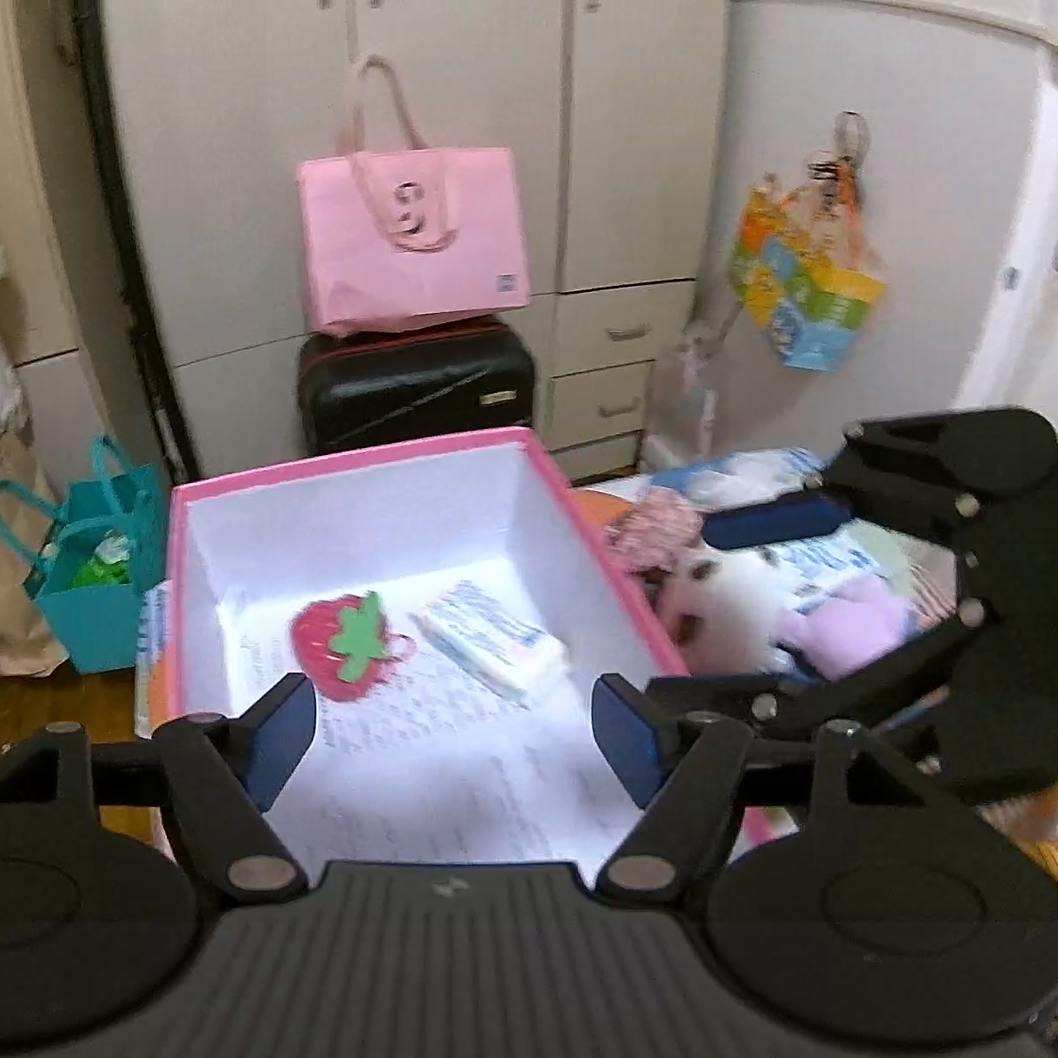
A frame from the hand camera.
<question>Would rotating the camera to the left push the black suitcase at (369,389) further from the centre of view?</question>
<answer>No.</answer>
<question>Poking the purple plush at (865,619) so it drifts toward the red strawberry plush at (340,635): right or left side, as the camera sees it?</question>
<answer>Right.</answer>
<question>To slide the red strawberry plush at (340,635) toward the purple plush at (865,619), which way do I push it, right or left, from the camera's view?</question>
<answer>Right.</answer>
